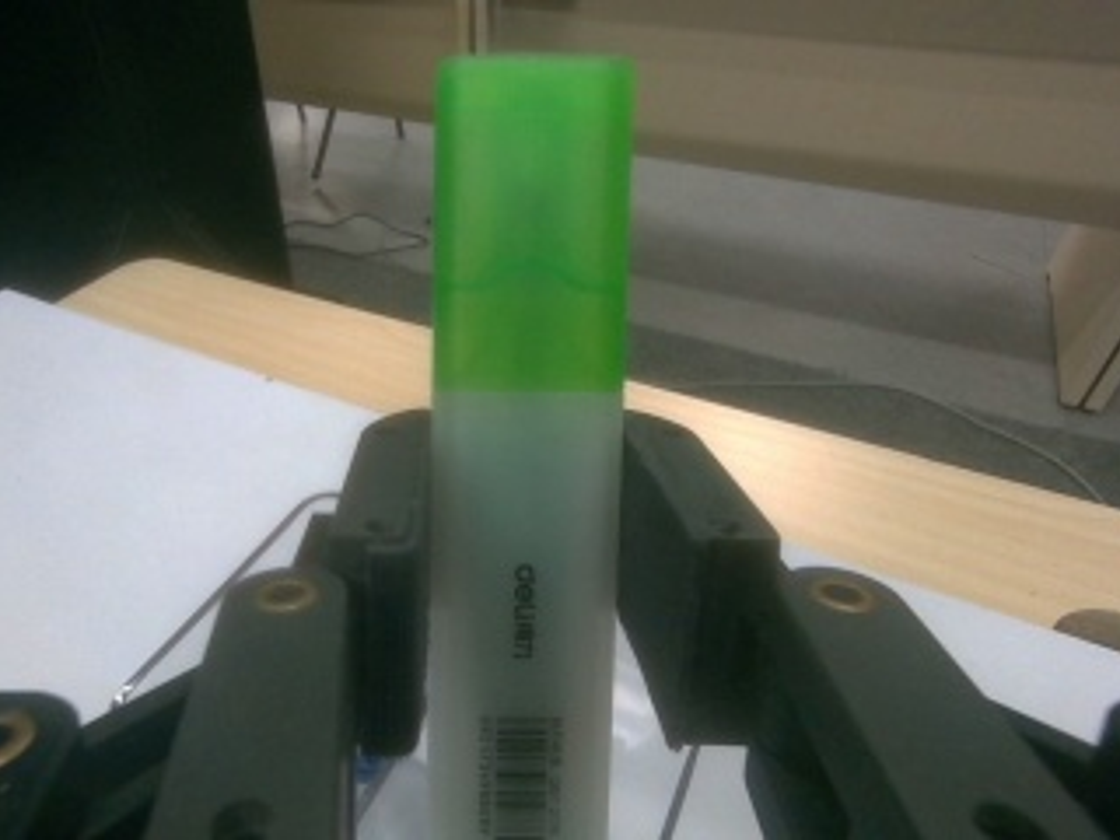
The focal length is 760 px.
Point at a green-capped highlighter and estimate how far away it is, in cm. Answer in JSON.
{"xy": [533, 113], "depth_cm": 7.4}
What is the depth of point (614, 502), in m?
0.082
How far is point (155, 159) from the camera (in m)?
1.086
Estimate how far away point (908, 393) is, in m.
1.432
